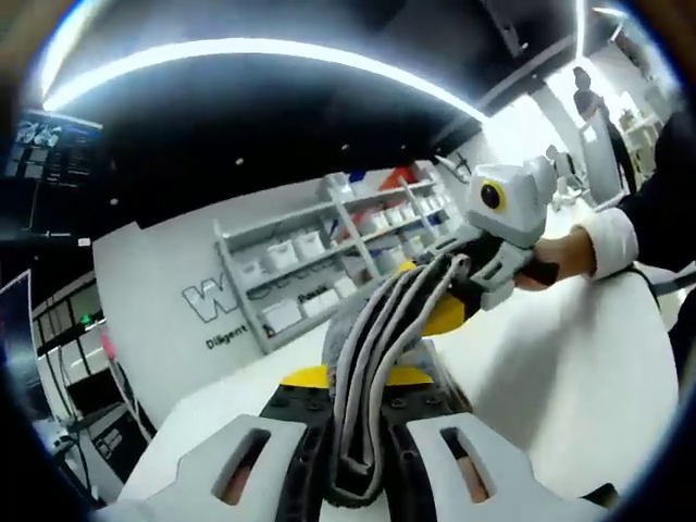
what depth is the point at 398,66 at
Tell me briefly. The estimated depth of the point at 398,66 from the camera is 2.195 meters.
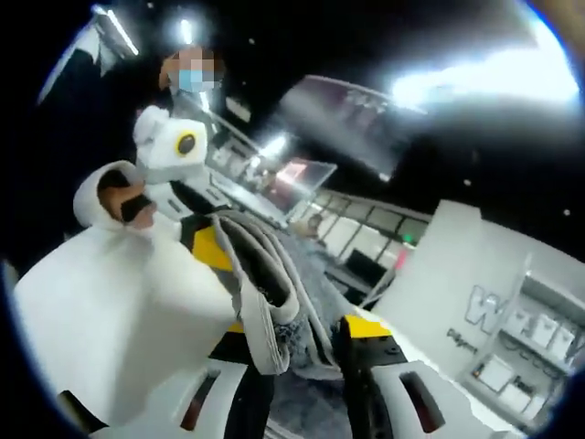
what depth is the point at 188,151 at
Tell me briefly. The estimated depth of the point at 188,151 from the camera is 0.158 meters.
